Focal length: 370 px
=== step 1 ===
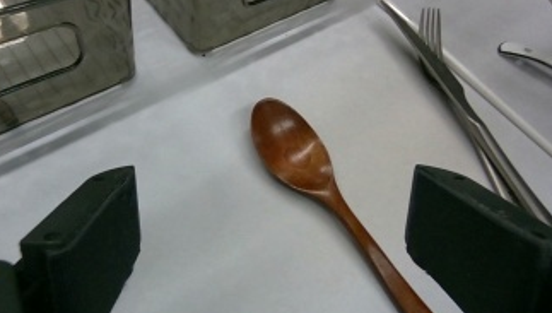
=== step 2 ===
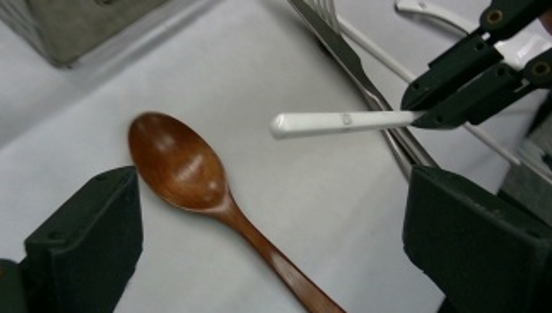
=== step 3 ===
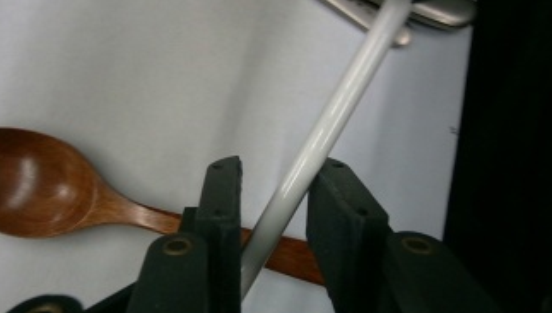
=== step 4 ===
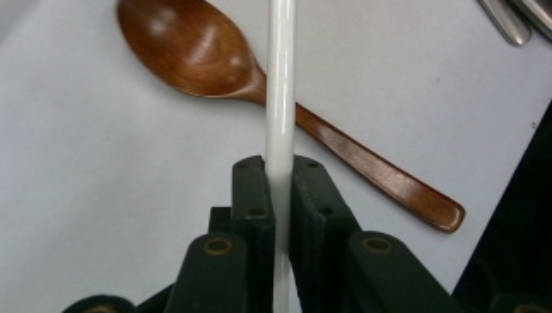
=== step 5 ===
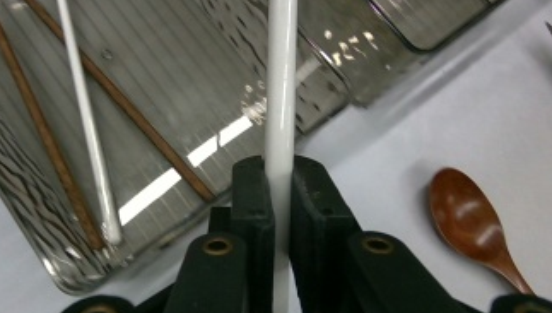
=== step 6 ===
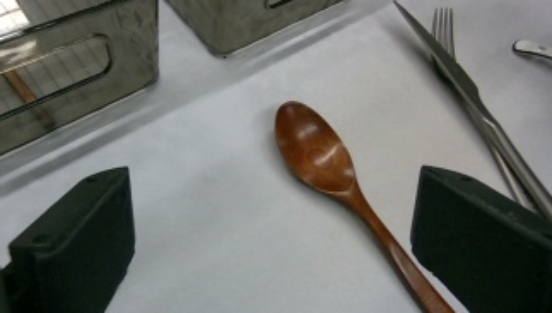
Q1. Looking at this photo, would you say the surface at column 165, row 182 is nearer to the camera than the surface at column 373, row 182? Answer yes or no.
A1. yes

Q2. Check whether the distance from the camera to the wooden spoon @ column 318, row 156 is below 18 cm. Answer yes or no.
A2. no

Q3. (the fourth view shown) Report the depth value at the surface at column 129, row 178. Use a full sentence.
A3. The camera is separated from the surface at column 129, row 178 by 16.3 cm.

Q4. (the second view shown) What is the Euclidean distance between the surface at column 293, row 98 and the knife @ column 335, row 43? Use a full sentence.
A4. distance from the surface at column 293, row 98 to the knife @ column 335, row 43 is roughly 5.4 cm

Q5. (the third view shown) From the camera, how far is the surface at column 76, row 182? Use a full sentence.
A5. From where the picture was taken, the surface at column 76, row 182 is about 13.7 cm away.

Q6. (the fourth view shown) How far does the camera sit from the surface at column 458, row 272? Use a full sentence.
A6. The distance from the camera to the surface at column 458, row 272 comes out to 18.4 cm.

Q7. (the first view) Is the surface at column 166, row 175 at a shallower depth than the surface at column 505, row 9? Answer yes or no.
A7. yes

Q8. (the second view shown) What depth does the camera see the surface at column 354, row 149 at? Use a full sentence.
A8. The surface at column 354, row 149 sits 25.5 cm from the camera.

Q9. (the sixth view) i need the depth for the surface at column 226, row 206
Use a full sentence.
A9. The distance from the camera to the surface at column 226, row 206 is 21.7 cm.

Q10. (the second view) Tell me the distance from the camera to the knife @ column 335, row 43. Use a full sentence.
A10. The knife @ column 335, row 43 appears at a camera distance of 27.3 cm.

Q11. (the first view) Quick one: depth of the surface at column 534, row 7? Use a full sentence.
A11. The surface at column 534, row 7 has a depth from the camera of 40.0 cm.

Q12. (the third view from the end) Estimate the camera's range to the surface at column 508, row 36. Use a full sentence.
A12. The estimated depth of the surface at column 508, row 36 from the camera is 20.1 cm.

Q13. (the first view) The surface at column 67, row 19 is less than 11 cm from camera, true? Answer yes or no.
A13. no

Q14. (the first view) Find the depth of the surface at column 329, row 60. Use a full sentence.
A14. Seen from the camera, the surface at column 329, row 60 lies at a depth of 29.1 cm.

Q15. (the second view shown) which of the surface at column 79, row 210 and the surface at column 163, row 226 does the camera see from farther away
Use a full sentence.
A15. Between the surface at column 79, row 210 and the surface at column 163, row 226, the more distant from the lens is the surface at column 163, row 226.

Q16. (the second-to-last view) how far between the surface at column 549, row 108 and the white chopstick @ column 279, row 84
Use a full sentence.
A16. Taking depth into account, the surface at column 549, row 108 and the white chopstick @ column 279, row 84 are 28.4 cm apart.

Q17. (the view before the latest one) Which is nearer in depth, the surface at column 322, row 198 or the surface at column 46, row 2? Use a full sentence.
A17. Between the surface at column 322, row 198 and the surface at column 46, row 2, the one closer to the camera is the surface at column 322, row 198.

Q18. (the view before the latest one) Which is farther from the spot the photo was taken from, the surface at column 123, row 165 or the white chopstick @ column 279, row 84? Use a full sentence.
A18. Comparing how far the surface at column 123, row 165 and the white chopstick @ column 279, row 84 are from the camera, the farther is the surface at column 123, row 165.

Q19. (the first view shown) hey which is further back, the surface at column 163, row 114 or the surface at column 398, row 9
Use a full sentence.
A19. Checking the surface at column 163, row 114 against the surface at column 398, row 9, the farther from the camera turns out to be the surface at column 398, row 9.

